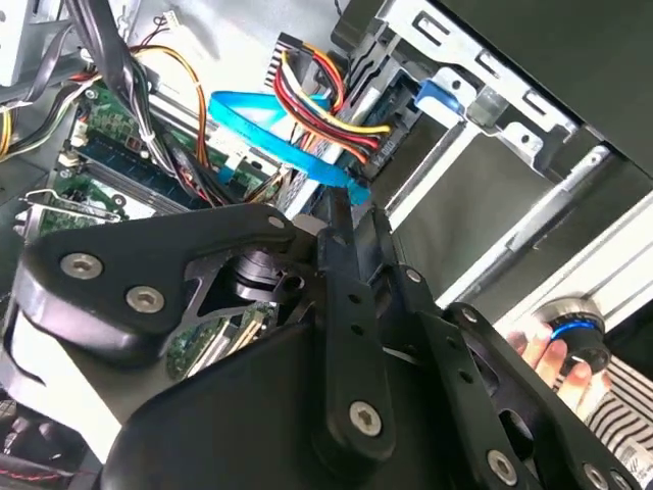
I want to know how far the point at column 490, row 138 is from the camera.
256 mm from the camera.
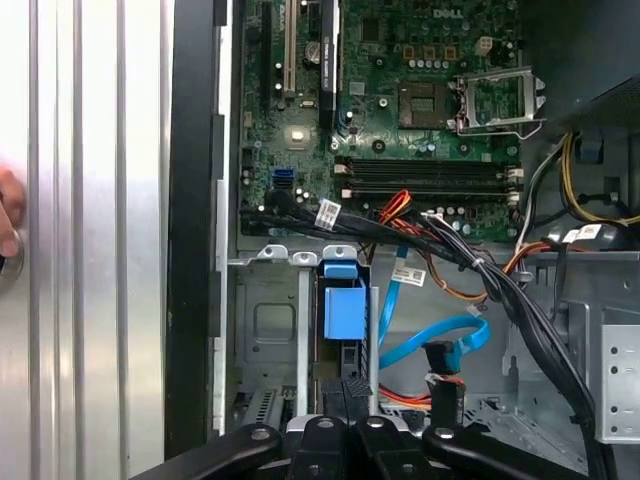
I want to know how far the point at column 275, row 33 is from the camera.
343 mm from the camera.
